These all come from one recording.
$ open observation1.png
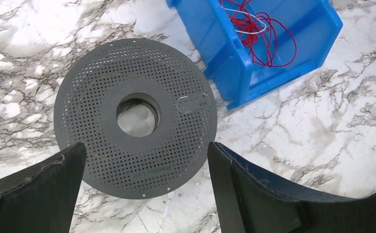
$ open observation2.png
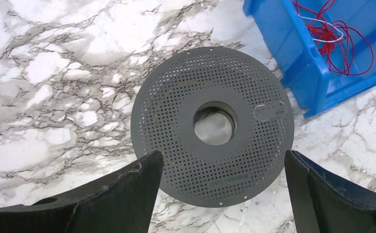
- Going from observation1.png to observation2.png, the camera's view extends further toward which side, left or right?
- Left.
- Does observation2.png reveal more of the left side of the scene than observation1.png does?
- Yes.
